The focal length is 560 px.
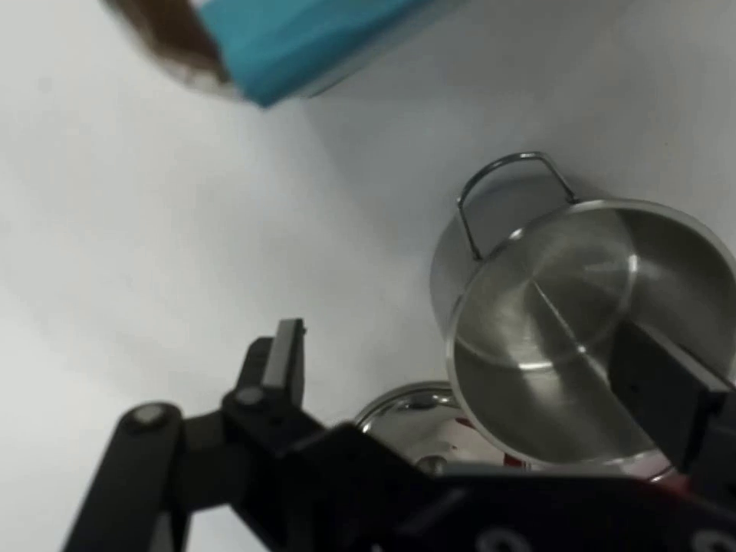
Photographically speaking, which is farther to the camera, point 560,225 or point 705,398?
point 560,225

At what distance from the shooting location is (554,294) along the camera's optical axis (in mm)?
243

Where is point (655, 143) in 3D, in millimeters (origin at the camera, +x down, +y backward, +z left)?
(-52, -226, -113)

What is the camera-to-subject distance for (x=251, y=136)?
0.733ft

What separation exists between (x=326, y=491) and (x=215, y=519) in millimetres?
229

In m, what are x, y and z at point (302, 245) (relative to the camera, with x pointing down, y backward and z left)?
(-0.013, -0.238, 0.028)

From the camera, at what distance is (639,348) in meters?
0.149

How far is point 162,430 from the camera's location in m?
0.100

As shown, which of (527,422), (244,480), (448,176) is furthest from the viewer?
(448,176)

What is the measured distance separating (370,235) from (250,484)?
13.9 cm

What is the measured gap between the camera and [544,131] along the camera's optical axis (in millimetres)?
224

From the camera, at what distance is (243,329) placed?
0.251 meters

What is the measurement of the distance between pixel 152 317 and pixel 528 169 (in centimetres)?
17.4

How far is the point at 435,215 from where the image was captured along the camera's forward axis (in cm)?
23.4

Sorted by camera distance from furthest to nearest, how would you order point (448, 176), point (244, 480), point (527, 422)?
point (448, 176) → point (527, 422) → point (244, 480)

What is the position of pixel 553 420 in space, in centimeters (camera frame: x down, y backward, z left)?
(5.4, -21.2, -6.9)

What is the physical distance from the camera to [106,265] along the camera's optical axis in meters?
0.241

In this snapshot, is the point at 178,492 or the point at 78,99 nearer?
the point at 178,492

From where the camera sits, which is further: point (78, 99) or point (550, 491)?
point (78, 99)

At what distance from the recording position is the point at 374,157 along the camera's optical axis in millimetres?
227

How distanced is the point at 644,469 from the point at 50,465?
0.292 metres

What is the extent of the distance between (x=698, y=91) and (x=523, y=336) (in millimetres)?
117

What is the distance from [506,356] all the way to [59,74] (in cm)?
21.7
